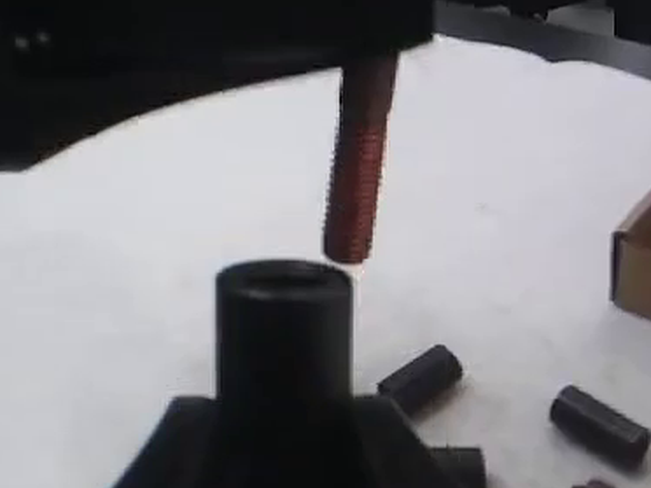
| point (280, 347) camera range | 101mm |
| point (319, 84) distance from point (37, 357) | 305mm |
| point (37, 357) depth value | 419mm |
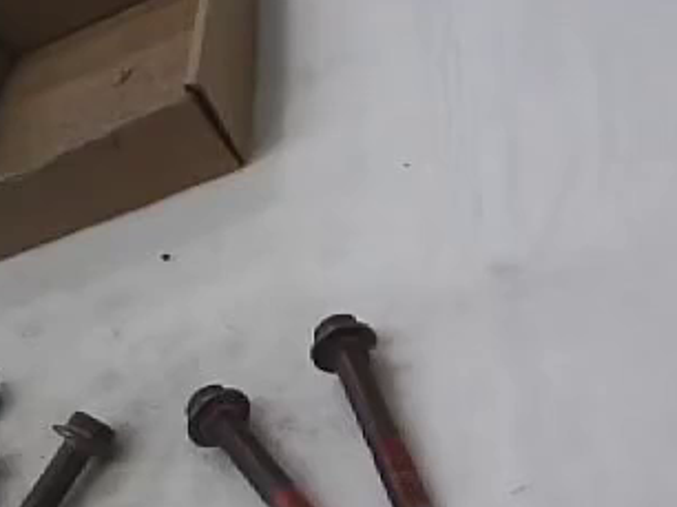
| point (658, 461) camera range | 266mm |
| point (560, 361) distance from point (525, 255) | 43mm |
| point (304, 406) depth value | 332mm |
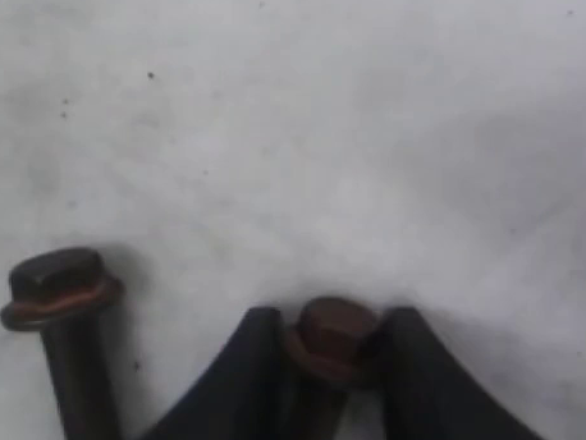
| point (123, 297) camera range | 133mm |
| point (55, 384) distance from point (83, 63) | 62mm |
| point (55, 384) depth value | 126mm |
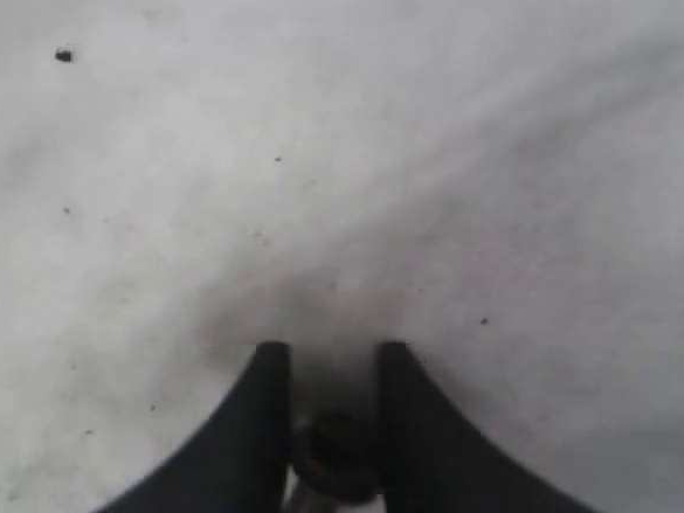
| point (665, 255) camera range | 119mm |
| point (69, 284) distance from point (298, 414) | 61mm |
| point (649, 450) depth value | 123mm |
